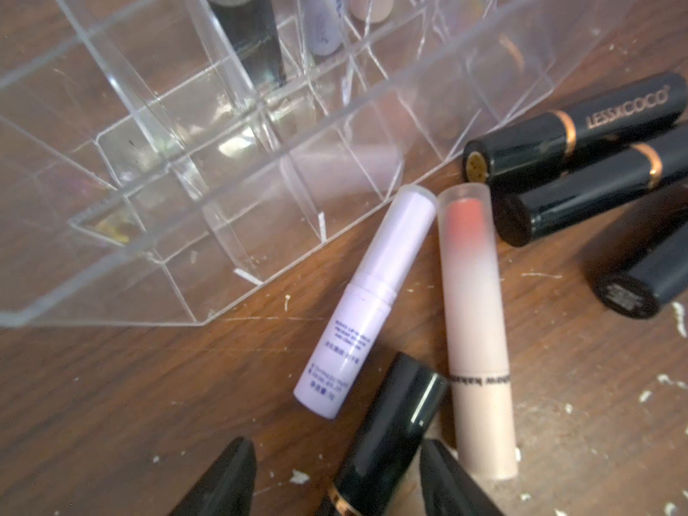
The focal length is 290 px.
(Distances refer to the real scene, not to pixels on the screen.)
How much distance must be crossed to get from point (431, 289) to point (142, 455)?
0.127 m

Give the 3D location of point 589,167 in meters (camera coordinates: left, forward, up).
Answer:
(-0.090, 0.113, 0.031)

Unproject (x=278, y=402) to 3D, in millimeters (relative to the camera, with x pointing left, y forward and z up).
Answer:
(25, 107, -52)

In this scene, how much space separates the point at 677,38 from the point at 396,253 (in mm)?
169

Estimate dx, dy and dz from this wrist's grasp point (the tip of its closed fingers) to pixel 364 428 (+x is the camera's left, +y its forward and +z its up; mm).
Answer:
(-10, 3, 4)

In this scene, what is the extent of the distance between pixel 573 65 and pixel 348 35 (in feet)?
0.337

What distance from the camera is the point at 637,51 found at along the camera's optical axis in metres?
0.145

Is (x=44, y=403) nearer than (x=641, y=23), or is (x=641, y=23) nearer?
(x=44, y=403)

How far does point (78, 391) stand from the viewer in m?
0.106

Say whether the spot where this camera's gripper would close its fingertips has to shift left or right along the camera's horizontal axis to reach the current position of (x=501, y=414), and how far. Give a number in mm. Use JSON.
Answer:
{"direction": "right", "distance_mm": 55}

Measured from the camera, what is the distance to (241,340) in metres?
0.112

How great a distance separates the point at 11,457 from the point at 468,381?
173 mm

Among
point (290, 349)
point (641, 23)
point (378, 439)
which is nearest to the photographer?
point (378, 439)

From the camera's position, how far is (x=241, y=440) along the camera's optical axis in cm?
8.7

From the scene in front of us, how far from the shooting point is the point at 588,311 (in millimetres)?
120

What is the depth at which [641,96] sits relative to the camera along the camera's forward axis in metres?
0.117

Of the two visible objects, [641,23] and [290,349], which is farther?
[641,23]

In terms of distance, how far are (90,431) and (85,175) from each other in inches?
3.88

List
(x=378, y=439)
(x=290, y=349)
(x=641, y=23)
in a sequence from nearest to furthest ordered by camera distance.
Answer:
(x=378, y=439)
(x=290, y=349)
(x=641, y=23)

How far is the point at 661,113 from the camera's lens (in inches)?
4.59

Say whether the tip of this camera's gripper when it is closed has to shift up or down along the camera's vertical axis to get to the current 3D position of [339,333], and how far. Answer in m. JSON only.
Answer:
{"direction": "up", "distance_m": 0.033}

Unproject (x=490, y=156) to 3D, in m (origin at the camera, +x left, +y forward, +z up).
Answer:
(-0.054, 0.112, 0.034)

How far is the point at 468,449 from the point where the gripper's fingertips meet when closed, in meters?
0.046

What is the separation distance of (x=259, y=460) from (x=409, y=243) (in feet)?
0.307

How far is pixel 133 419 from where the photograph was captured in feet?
0.343

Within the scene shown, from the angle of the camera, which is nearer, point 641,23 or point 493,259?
point 493,259

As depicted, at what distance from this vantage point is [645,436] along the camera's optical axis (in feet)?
0.365
